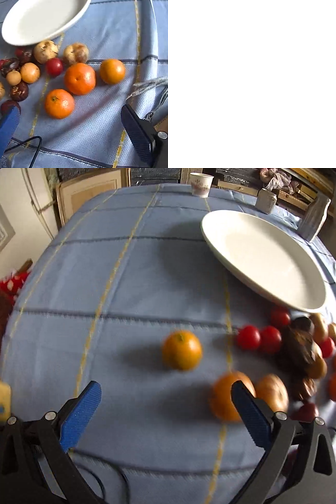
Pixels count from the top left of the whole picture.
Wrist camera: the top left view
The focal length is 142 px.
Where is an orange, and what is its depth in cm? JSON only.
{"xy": [59, 103], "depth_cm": 18.9}
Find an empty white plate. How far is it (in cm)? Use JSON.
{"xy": [47, 12], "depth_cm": 35.2}
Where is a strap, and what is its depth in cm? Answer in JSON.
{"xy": [151, 84], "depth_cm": 17.1}
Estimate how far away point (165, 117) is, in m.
0.155
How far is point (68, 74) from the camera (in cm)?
20.4
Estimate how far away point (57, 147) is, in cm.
18.7
